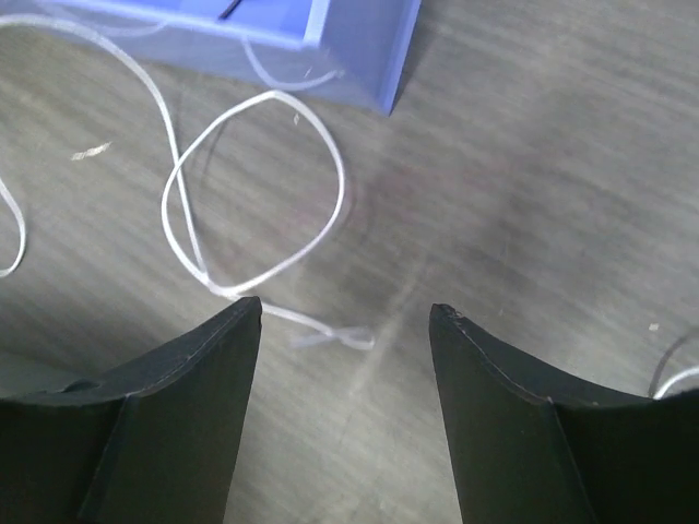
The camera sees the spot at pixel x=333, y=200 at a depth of 0.175 meters.
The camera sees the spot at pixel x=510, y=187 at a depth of 0.154 meters.
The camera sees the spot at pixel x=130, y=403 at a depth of 0.063 meters.
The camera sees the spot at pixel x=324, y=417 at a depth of 0.185 meters.
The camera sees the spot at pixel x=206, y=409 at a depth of 0.096 meters.
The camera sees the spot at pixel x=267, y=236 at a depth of 0.186 meters.
